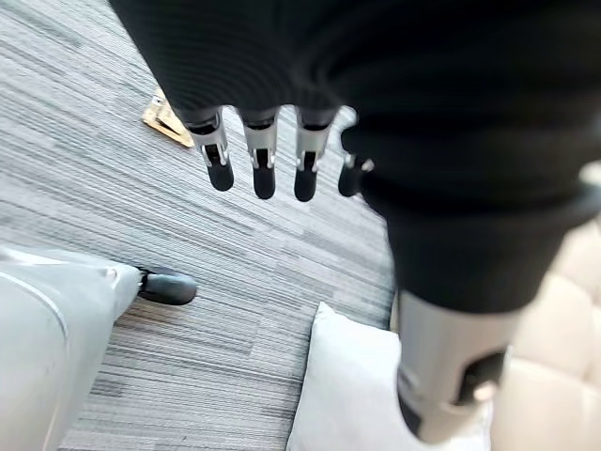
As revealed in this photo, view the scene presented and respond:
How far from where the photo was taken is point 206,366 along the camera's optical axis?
2.108 ft

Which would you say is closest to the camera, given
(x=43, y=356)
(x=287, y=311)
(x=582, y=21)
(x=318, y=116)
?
(x=582, y=21)

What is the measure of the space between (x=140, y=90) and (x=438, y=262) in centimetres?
70.5

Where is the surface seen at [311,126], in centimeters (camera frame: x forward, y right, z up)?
(13.9, 0.2, 5.5)

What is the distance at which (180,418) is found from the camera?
614 mm

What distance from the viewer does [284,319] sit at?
737 millimetres

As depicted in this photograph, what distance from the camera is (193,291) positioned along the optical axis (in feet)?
1.950

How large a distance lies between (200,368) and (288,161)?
526 millimetres

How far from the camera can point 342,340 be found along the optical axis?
72.8cm

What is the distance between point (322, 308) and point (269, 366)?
0.198 m

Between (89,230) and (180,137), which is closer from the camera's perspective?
(89,230)

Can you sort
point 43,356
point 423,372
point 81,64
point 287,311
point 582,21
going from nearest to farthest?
1. point 582,21
2. point 423,372
3. point 43,356
4. point 81,64
5. point 287,311

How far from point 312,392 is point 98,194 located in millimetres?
630

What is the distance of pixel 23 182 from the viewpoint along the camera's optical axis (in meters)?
0.498

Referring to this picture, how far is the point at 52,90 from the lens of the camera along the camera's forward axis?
517 millimetres

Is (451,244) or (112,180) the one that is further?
(112,180)

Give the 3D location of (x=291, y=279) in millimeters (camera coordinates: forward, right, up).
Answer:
(750, -40, -95)

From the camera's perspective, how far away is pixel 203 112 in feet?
0.363

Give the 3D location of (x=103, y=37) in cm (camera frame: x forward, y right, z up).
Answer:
(55.6, -38.5, 38.9)

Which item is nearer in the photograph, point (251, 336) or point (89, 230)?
point (89, 230)

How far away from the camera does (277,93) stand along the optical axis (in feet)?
0.297

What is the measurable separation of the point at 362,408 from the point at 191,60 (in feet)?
2.337
